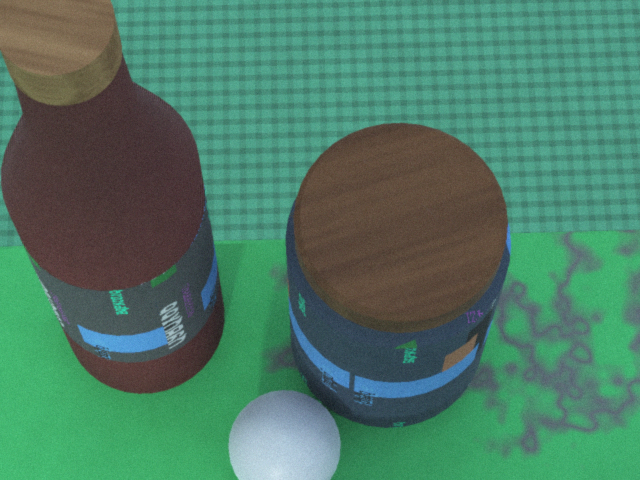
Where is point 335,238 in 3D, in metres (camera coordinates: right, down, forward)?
(0.005, 0.000, 0.508)

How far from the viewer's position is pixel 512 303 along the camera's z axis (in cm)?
63.0

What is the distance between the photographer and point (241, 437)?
57.7cm

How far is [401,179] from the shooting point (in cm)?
51.6

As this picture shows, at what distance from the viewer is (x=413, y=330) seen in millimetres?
510

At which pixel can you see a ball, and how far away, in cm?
(284, 439), 57.0 cm

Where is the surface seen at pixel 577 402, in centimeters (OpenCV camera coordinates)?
(9.6, 6.0, 61.6)

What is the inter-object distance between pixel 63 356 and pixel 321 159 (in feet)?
0.517

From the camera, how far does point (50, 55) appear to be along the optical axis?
0.409 metres

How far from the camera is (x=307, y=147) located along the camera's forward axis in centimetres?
151.9

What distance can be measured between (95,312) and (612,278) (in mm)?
210

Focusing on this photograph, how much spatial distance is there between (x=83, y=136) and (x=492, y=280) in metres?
0.144

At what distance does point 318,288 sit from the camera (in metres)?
0.508

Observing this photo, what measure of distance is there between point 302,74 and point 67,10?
1.138 metres

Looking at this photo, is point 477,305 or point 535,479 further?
point 535,479

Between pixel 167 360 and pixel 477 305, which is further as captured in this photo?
pixel 167 360

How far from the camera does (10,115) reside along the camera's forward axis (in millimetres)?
1531

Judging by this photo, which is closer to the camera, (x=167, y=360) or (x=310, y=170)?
(x=310, y=170)
